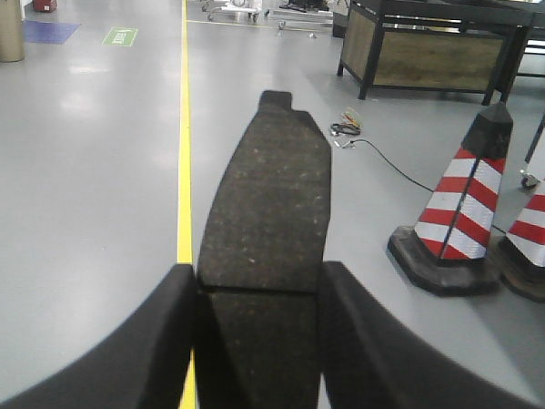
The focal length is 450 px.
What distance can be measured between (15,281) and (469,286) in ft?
5.143

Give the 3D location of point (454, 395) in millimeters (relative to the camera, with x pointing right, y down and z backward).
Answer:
(27, 28, -70)

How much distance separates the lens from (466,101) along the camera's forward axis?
3745 mm

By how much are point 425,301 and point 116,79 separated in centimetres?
264.5

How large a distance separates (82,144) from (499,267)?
2.041 meters

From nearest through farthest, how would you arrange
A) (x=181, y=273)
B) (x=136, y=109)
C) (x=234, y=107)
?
1. (x=181, y=273)
2. (x=136, y=109)
3. (x=234, y=107)

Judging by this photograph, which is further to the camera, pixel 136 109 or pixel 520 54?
pixel 520 54

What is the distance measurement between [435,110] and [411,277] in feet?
6.975

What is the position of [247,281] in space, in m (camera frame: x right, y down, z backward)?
(-0.006, 0.020, -0.118)

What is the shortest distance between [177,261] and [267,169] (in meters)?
1.560

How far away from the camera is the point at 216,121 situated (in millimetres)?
2789

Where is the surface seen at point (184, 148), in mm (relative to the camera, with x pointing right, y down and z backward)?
(-481, -302, -2416)

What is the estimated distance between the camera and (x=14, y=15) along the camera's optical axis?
10.646 ft

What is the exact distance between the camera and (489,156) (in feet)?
5.060

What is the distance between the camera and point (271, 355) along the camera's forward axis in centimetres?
11.8

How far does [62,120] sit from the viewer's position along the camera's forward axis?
2.552 m

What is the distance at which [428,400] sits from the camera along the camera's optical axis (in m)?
0.069

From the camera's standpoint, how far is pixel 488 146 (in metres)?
1.524

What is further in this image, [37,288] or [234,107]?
[234,107]

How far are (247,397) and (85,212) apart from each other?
187.2cm

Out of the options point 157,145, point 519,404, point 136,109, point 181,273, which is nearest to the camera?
point 519,404

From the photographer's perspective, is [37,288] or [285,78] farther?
[285,78]

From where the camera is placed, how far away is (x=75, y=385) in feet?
0.231
